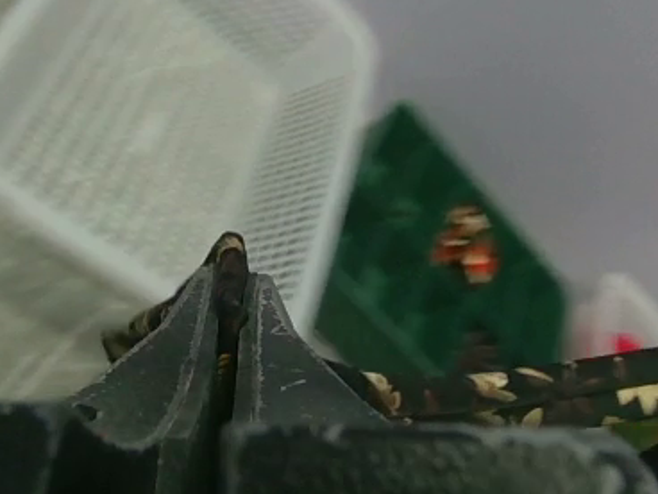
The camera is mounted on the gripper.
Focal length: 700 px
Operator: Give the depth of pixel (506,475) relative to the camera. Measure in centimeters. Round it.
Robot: 3 centimeters.
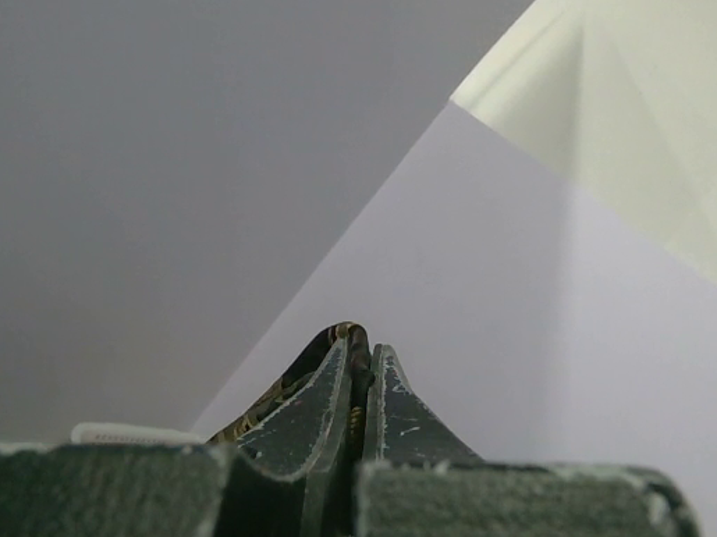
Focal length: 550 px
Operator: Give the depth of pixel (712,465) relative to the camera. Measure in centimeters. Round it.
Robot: 68 centimeters.
